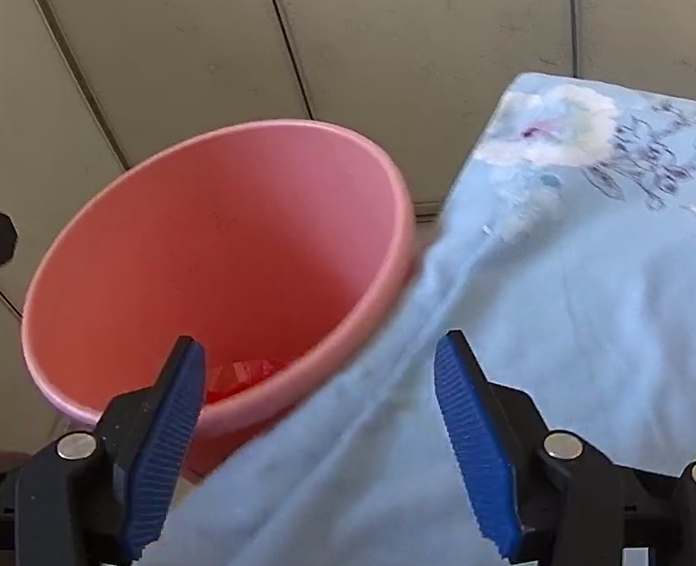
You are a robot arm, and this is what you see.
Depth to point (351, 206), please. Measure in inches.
12.5 inches.

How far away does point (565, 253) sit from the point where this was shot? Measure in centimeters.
22.0 centimeters.

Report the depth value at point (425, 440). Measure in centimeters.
18.2 centimeters.

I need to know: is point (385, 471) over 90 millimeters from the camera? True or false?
True.

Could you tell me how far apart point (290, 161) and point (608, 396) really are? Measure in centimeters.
24.2 centimeters.

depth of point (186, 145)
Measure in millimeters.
336 millimeters.

